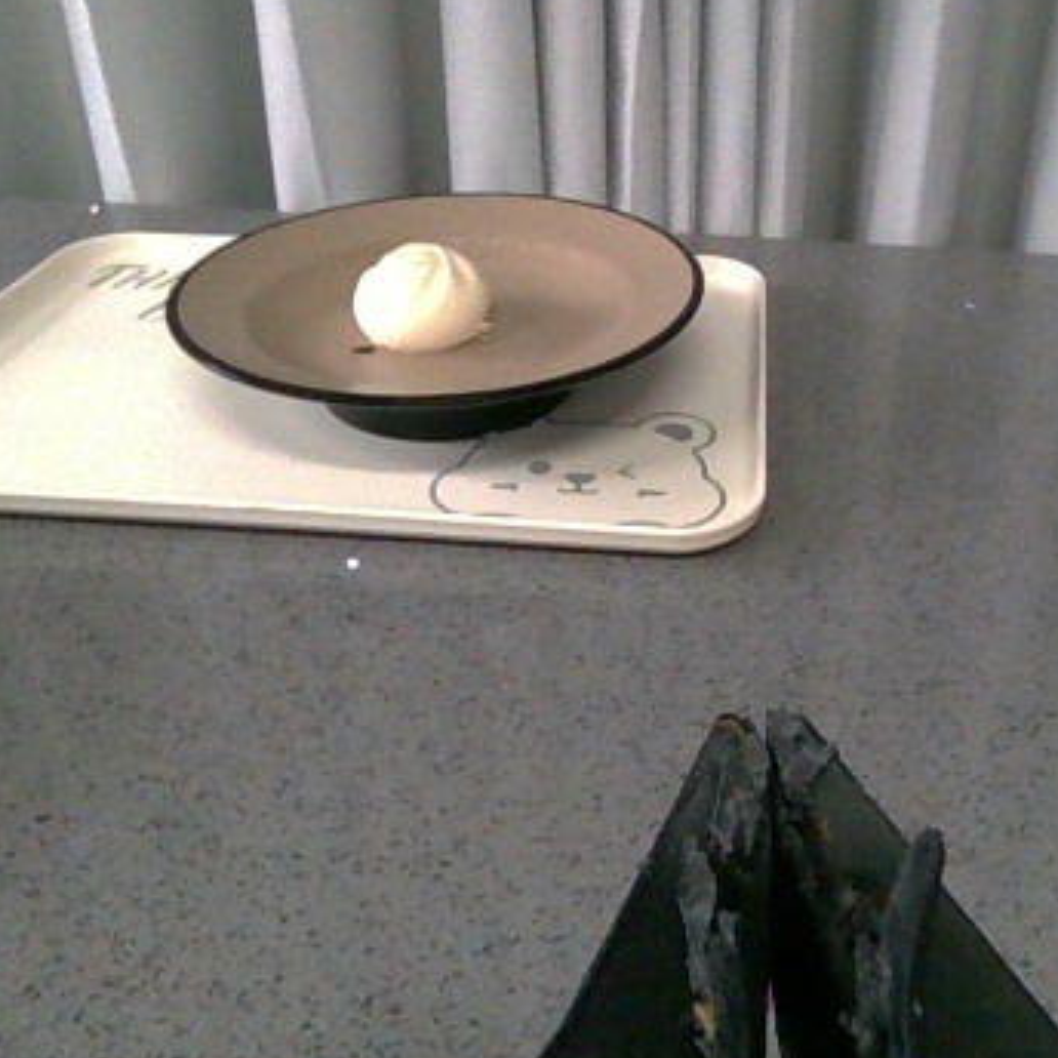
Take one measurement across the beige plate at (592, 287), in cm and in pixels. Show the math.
Actual size: about 21.9 cm
Edge pixels: (167, 315), (701, 287)
Size in pixels = sqrt((701 - 167)^2 + (315 - 287)^2) = 535 px
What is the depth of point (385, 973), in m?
0.287
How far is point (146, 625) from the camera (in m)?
0.401
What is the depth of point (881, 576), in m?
0.430
